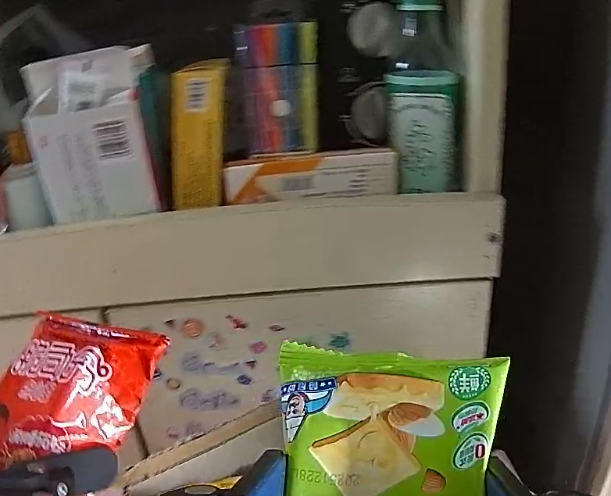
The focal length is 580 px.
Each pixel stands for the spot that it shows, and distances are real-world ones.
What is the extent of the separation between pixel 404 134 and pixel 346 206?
0.068 m

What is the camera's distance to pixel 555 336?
1.442 ft

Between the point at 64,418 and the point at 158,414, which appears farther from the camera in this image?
the point at 158,414

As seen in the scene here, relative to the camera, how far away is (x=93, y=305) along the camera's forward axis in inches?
14.74

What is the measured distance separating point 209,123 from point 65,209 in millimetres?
110

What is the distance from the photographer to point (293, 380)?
154 mm

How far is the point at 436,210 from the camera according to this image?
356 millimetres

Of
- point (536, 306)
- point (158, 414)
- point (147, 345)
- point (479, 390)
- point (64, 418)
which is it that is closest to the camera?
point (479, 390)

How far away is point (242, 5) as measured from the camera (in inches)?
15.18

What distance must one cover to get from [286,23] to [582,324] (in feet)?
1.014

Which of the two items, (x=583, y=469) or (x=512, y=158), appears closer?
(x=583, y=469)

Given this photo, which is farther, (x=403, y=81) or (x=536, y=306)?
(x=536, y=306)

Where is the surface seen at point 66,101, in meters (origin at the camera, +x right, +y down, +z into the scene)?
(-0.143, -0.090, 0.320)

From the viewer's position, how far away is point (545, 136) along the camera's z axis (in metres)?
0.437

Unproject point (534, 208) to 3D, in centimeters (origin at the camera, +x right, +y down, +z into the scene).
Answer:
(19.2, -3.7, 46.4)

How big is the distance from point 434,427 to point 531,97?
394mm

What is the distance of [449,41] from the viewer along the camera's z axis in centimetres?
36.7

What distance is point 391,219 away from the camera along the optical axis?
358 millimetres

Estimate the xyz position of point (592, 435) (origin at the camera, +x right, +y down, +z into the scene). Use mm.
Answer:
(216, 138, 384)

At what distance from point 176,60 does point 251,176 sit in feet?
0.358

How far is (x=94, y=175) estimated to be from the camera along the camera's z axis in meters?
0.347

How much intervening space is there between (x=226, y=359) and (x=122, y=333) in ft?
0.541

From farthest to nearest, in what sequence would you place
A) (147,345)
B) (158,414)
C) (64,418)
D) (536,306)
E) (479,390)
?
1. (536,306)
2. (158,414)
3. (147,345)
4. (64,418)
5. (479,390)
